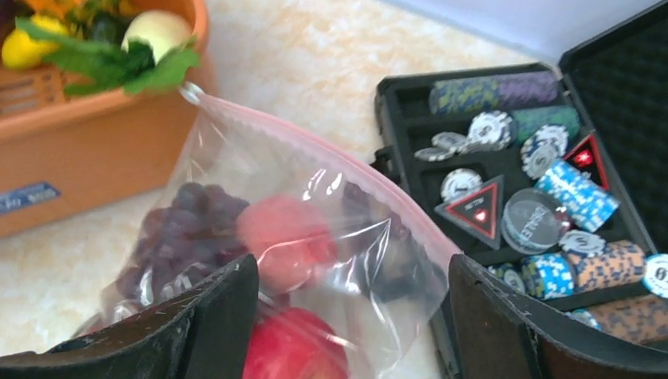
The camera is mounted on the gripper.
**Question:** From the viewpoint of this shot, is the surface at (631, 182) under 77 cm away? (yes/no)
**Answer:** yes

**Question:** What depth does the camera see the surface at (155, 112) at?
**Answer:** 34.2 cm

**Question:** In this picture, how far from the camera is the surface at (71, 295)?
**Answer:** 41.0 cm

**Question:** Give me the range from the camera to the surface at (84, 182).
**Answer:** 38.4 cm

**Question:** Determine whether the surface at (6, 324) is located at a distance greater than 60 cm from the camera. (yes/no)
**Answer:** no

